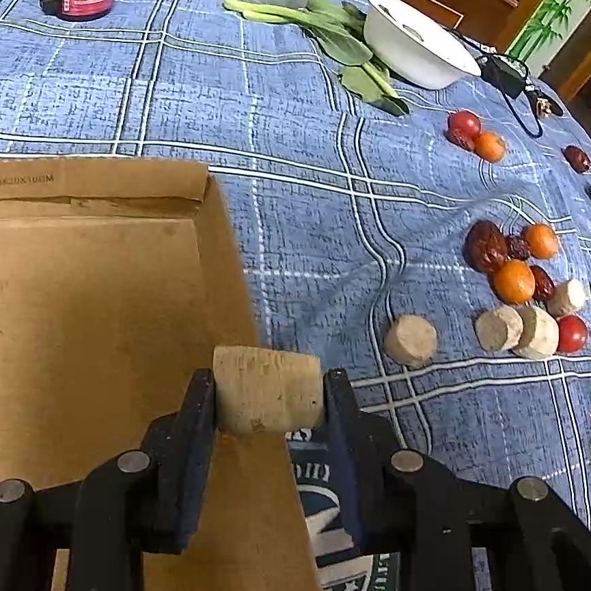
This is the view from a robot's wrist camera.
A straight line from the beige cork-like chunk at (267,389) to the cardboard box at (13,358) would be 12.0 cm long.
